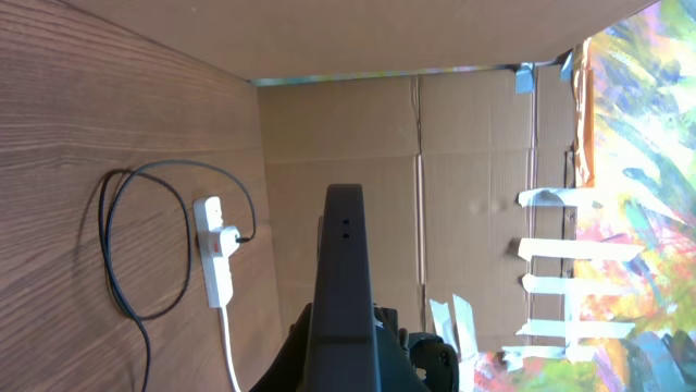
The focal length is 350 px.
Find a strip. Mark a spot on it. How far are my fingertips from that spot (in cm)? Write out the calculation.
Where the fingertips would meet: at (345, 321), depth ~ 9.5 cm
Strip: at (535, 246), depth ~ 99.2 cm
Ahead = object depth - fingertip depth = 99.2 - 9.5 = 89.7 cm
Right of the fingertips ~ 52.8 cm
Down from the fingertips ~ 10.7 cm
Distance = sqrt(ahead**2 + right**2 + down**2) = sqrt(89.7**2 + 52.8**2 + 10.7**2) = 104.6 cm
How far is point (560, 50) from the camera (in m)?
0.795
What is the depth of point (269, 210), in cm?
103.7
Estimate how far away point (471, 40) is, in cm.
66.4
